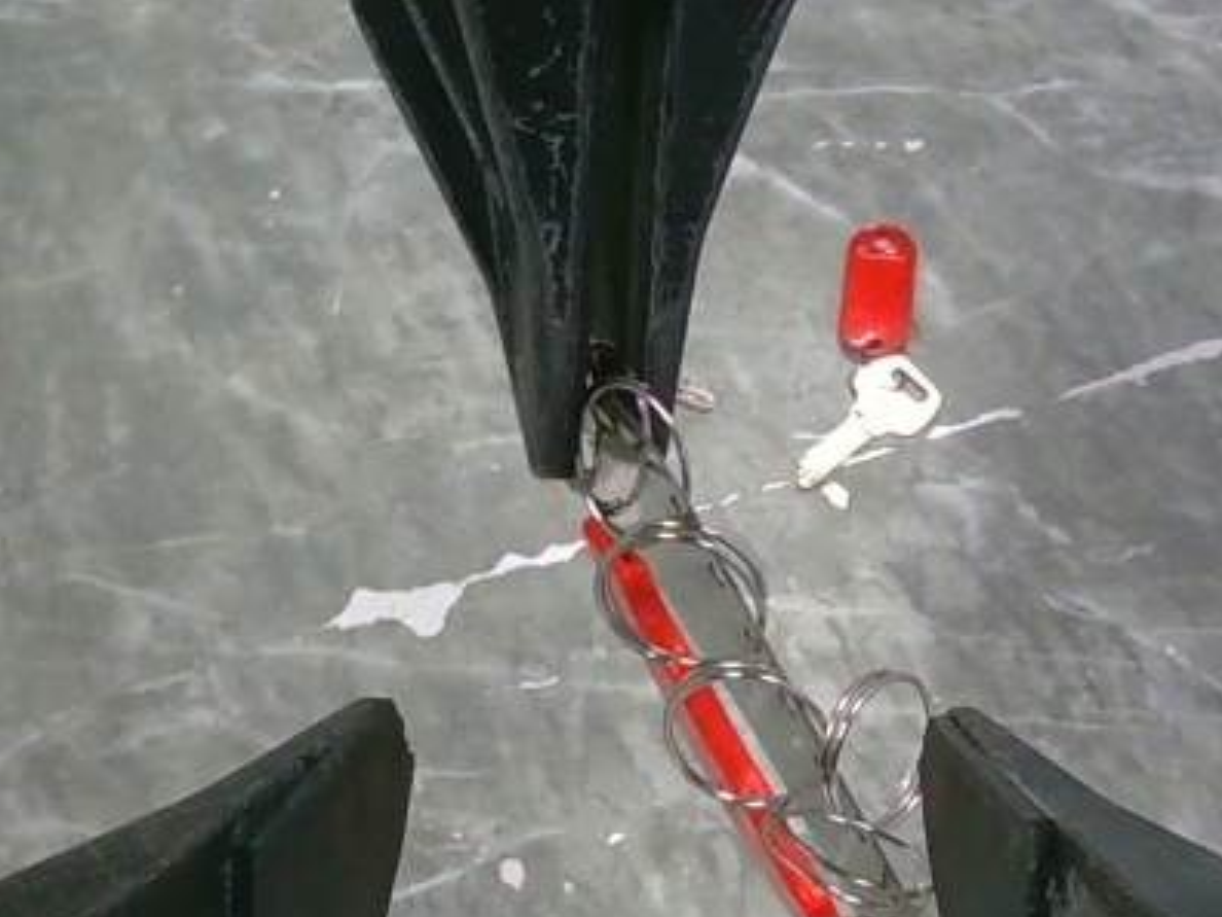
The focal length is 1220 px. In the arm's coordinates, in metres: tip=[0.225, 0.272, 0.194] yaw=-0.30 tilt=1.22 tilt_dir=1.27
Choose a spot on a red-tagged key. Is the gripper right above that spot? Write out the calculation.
Red-tagged key: at (877, 307)
Where the gripper would land: (705, 872)
Offset right in the picture ≈ 0.053 m
Offset up in the picture ≈ 0.170 m
Picture right, in the arm's axes = (cos(yaw), sin(yaw)) = (cos(-0.30), sin(-0.30)) = (0.955, -0.296)
Picture up, in the arm's axes = (-sin(yaw), cos(yaw)) = (0.296, 0.955)
Move = offset right × picture right + offset up × picture up = 0.053 × (0.955, -0.296) + 0.170 × (0.296, 0.955) = (0.101, 0.147) m
Target = tip + move = (0.225, 0.272) + (0.101, 0.147) = (0.326, 0.419) m
Distance to move = √(0.101² + 0.147²) = 0.178 m
Lined up (within 0.02 m)? 0.178 ≥ 0.02, so no
